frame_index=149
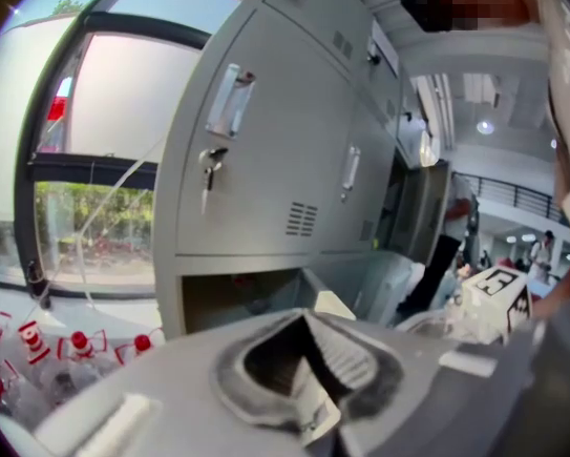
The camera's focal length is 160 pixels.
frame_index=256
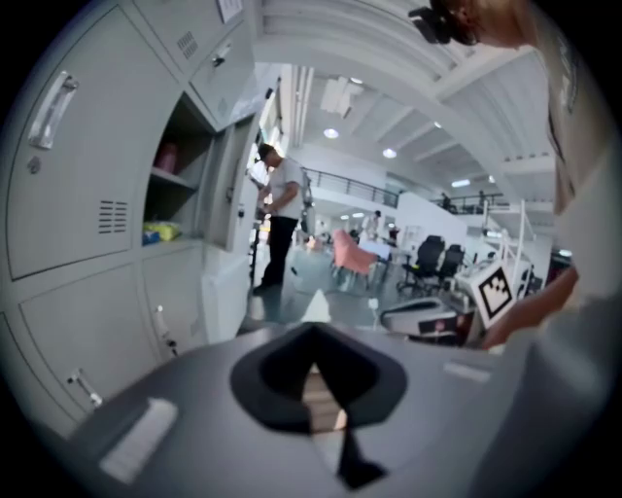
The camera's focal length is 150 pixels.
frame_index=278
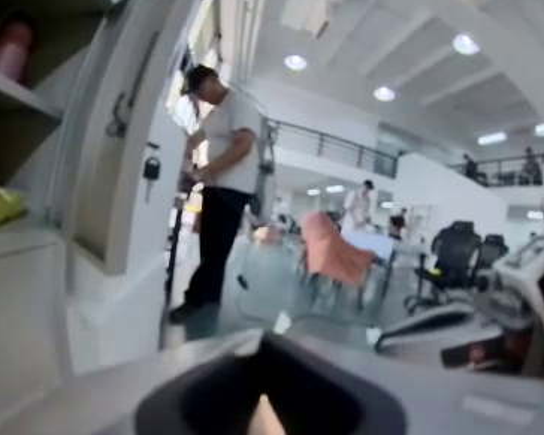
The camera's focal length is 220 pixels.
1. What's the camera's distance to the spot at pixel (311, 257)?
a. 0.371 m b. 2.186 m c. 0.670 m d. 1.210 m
b.
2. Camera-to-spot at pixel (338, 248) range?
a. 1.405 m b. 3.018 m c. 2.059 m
c.
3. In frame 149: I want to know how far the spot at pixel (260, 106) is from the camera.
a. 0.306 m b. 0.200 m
b.
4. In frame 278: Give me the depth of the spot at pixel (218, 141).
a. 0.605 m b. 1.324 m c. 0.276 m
b.
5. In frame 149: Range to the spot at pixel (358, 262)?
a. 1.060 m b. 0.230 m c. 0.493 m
c.
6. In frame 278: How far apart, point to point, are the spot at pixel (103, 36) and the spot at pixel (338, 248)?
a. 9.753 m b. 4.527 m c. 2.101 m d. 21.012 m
c.
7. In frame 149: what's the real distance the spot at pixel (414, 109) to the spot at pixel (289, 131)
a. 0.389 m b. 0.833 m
b.
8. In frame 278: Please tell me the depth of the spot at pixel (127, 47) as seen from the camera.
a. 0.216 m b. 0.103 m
a.
